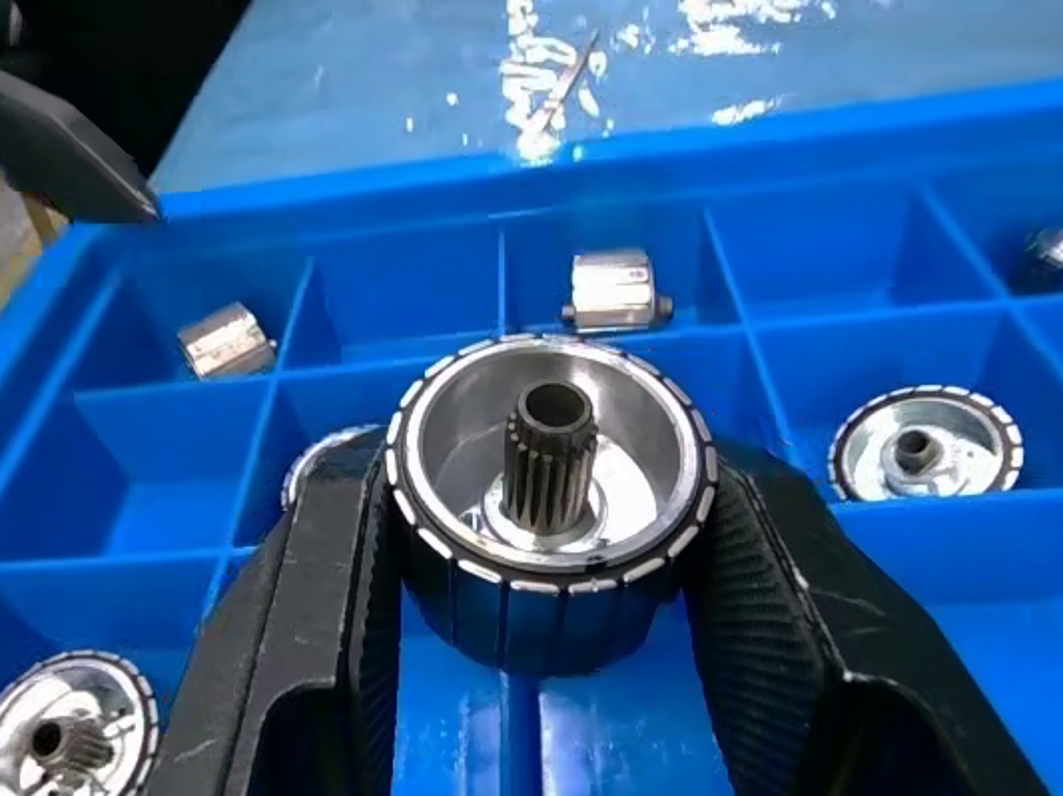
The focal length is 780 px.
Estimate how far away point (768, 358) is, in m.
0.169
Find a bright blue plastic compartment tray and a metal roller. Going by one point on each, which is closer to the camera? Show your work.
Bright blue plastic compartment tray: pixel (82, 493), depth ~ 18.5 cm
Metal roller: pixel (551, 467), depth ~ 7.6 cm
Comparison: 7.6 < 18.5
Answer: metal roller
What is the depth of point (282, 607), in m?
0.065
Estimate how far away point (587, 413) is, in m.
0.077
